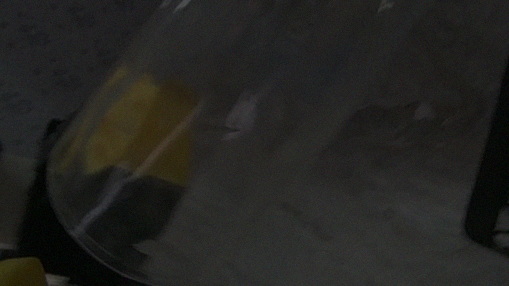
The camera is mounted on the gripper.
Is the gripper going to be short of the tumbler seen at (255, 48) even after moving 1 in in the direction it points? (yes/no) yes
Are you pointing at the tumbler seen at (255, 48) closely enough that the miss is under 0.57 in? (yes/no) no
